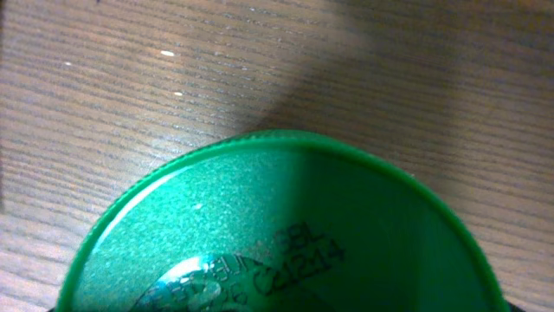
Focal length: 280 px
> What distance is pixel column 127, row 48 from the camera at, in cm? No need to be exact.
I'd estimate 12cm.
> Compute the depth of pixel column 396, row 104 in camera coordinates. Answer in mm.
Roughly 119mm from the viewpoint.
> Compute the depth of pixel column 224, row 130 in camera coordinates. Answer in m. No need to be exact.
The camera is 0.12m from pixel column 224, row 130.
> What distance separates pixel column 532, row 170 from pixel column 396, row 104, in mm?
Just about 64mm.
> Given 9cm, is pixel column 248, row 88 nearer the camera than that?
no
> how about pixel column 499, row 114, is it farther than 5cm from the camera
yes
